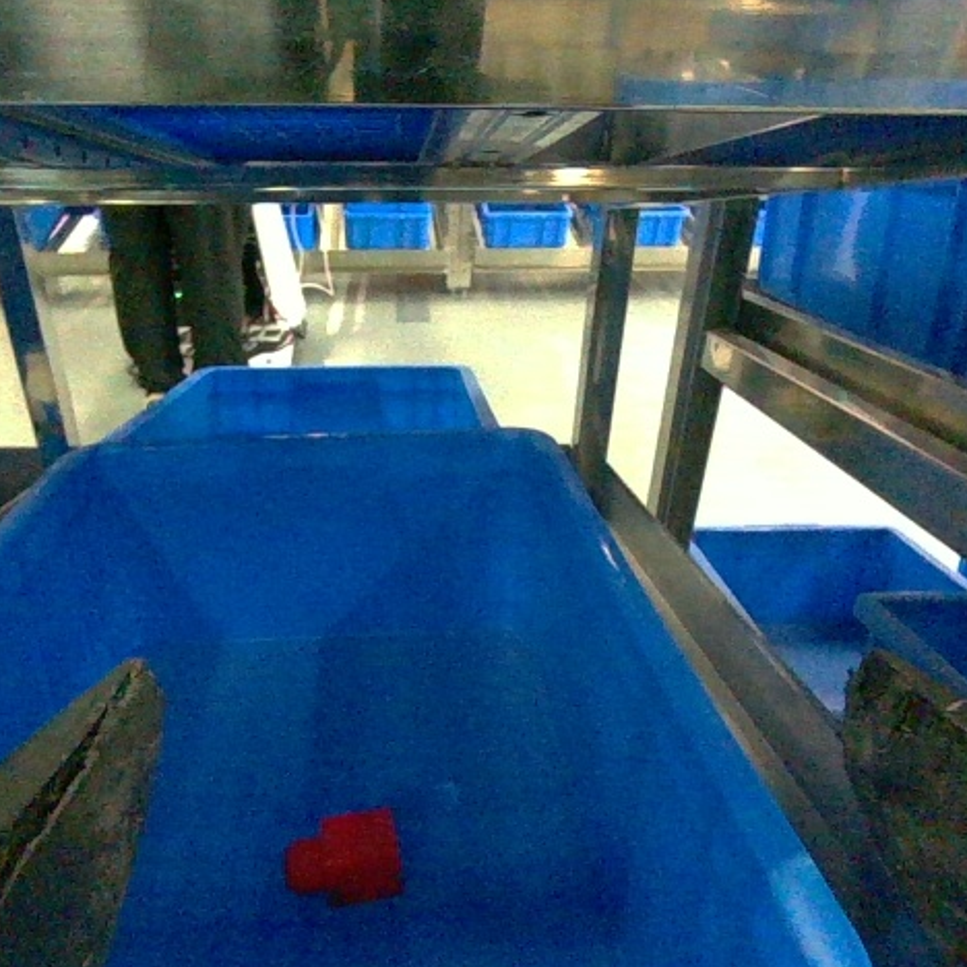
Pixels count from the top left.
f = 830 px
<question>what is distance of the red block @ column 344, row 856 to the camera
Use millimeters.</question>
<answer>411 millimeters</answer>
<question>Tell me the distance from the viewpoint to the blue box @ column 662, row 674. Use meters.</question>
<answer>0.323 meters</answer>
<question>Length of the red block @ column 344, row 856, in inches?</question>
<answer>2.3 inches</answer>
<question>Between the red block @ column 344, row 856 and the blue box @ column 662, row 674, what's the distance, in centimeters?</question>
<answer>19.2 centimeters</answer>
